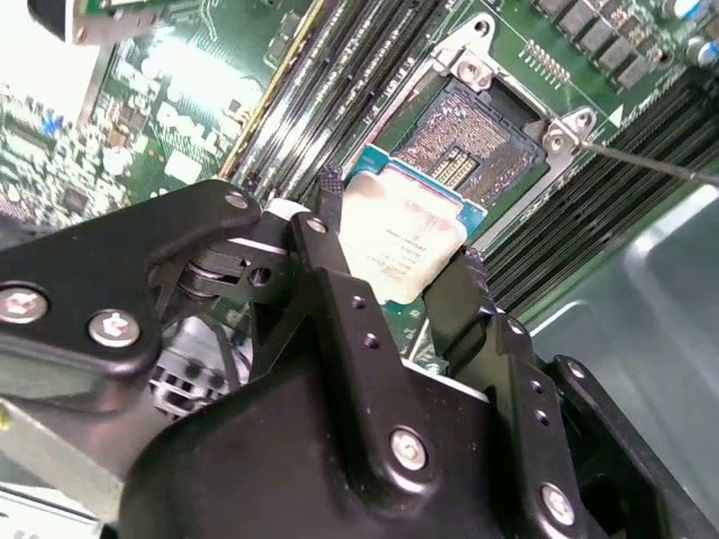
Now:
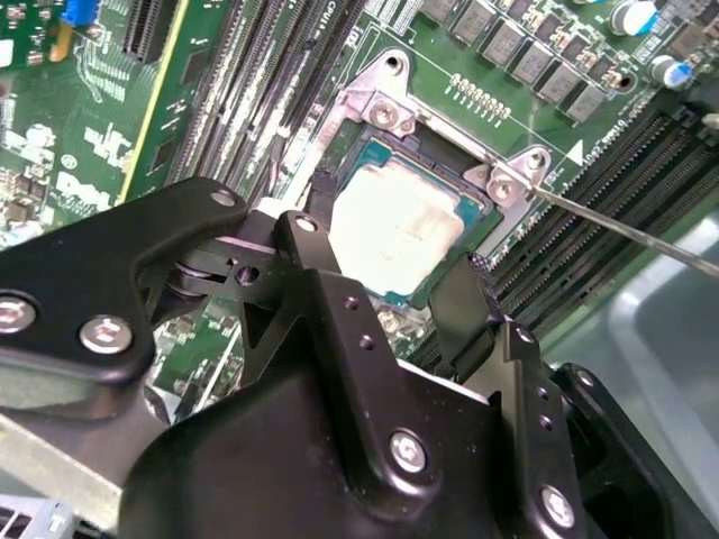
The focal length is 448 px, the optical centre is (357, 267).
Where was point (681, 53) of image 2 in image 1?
[712, 36]
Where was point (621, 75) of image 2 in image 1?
[662, 52]
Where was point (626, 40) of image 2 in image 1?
[671, 23]
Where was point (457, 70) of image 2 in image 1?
[532, 36]
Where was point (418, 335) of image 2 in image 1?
hidden
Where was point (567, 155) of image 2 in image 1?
[609, 117]
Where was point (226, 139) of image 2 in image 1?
[327, 81]
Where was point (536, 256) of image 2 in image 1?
[572, 204]
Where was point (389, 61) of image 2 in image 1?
[477, 24]
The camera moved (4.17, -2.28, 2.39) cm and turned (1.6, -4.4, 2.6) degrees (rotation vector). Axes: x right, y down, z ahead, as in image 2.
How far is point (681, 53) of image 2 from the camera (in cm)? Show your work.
Match in image 1: (712, 36)
Lens distortion: small
Corrected for the turn = (712, 36) rotated by (-1.6, 4.4, -2.6) degrees = (754, 20)
Shift in x = 754 - 681 = 73 px
Pixels from centre = 754 - 357 = 397 px
Depth = (focal length × move right - pixels from centre × move ahead) / shift = (448 × 4.17 - 397 × 2.39) / 73 = (1868.16 - 948.83) / 73 = 919.33 / 73 = 12.6 cm
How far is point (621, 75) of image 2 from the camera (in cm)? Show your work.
Match in image 1: (662, 52)
Lens distortion: small
Corrected for the turn = (662, 52) rotated by (-1.6, 4.4, -2.6) degrees = (700, 41)
Shift in x = 700 - 621 = 79 px
Pixels from centre = 700 - 357 = 343 px
Depth = (focal length × move right - pixels from centre × move ahead) / shift = (448 × 4.17 - 343 × 2.39) / 79 = (1868.16 - 819.77) / 79 = 1048.39 / 79 = 13.3 cm
